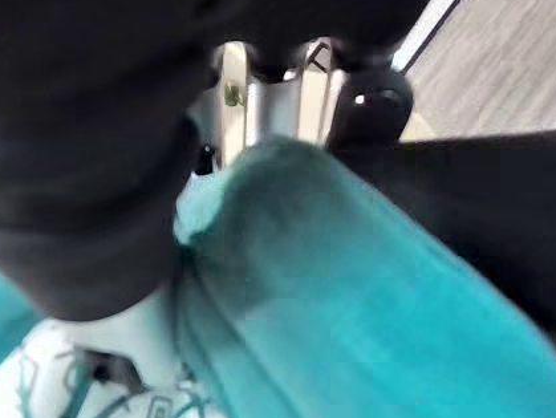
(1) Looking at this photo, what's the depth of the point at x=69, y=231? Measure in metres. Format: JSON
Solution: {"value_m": 0.07}
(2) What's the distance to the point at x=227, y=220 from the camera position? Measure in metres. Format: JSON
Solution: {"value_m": 0.11}
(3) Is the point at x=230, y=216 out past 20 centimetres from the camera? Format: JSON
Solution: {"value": false}
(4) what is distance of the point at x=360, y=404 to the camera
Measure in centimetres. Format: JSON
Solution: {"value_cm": 9}
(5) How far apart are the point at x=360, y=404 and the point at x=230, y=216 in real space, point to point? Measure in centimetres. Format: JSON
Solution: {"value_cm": 5}
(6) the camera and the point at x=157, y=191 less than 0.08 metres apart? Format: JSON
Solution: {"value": true}
